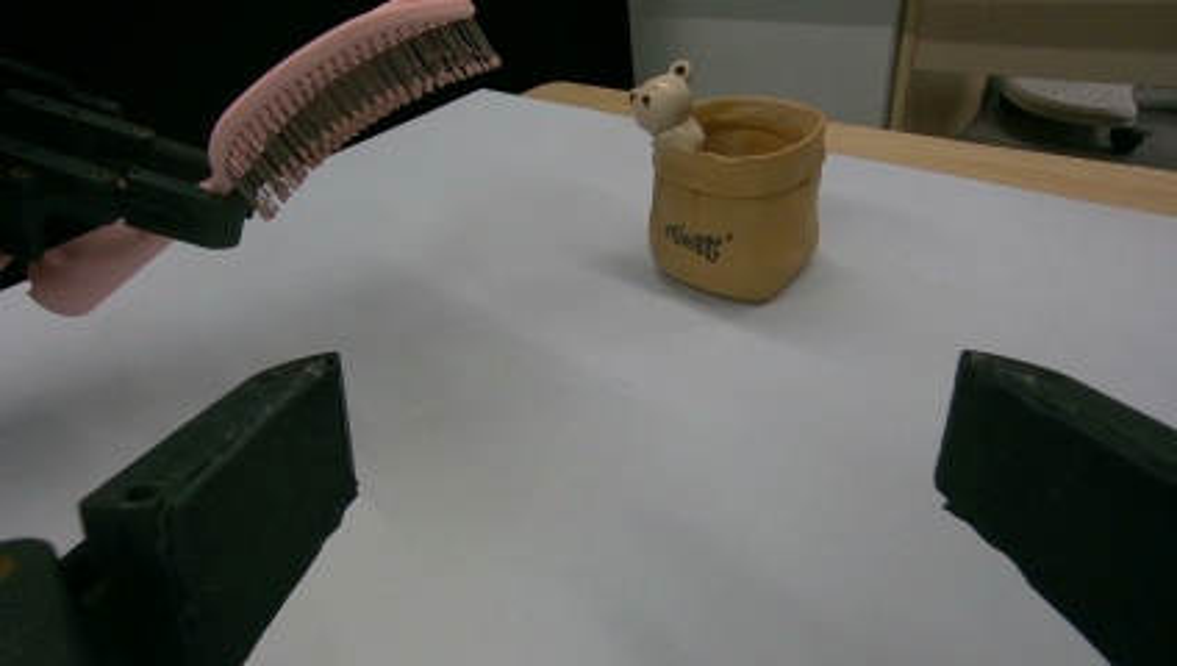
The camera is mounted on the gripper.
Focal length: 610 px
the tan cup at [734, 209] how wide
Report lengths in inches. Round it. 3 inches
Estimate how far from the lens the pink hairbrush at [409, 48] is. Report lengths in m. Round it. 0.22 metres
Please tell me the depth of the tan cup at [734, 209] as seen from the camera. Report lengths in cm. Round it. 27 centimetres
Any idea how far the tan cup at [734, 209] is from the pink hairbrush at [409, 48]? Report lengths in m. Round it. 0.15 metres
